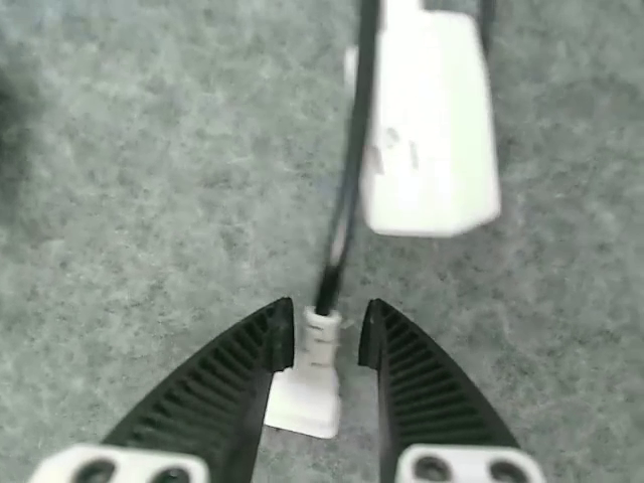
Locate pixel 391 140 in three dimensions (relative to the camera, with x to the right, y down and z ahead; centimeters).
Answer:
(1.8, -2.4, 11.3)

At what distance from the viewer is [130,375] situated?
143mm

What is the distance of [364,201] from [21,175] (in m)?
0.099

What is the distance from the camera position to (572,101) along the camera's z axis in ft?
0.433

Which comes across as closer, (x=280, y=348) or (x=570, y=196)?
(x=280, y=348)

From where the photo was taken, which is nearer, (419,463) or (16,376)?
(419,463)

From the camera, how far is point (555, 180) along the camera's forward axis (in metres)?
0.136

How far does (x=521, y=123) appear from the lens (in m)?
0.133

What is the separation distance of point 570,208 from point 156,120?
12.4cm

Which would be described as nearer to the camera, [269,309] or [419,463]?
[419,463]

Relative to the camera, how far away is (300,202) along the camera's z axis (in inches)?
5.30

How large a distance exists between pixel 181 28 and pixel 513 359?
0.139m

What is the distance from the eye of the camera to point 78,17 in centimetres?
12.1

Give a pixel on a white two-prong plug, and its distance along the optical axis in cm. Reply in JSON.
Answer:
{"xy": [309, 387], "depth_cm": 13.1}

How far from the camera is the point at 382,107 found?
114 millimetres

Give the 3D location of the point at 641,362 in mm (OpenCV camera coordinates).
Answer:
(106, 41, 149)

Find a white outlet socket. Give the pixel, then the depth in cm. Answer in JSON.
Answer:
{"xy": [428, 120], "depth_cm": 10.7}

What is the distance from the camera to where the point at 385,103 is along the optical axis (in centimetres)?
11.3

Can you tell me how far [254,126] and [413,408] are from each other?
0.279ft
